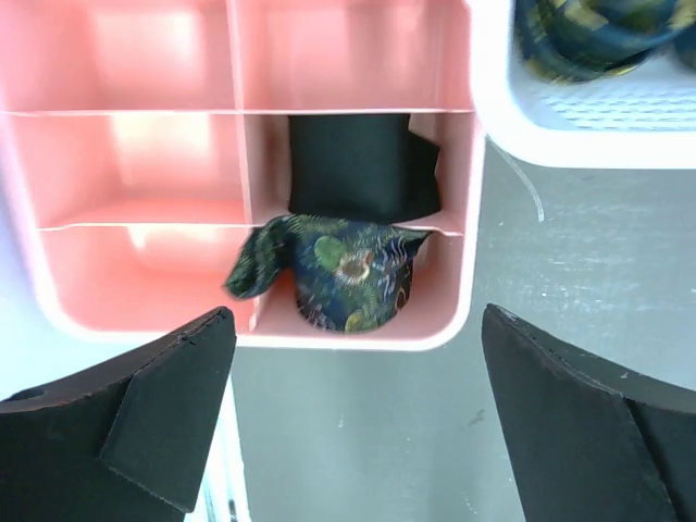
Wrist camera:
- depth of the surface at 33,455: 2.3 inches.
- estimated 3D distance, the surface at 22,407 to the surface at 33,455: 0.3 inches.
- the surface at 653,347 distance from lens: 12.4 inches.
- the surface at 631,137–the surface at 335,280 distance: 5.7 inches.
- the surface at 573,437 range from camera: 3.3 inches.
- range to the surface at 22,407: 2.5 inches.
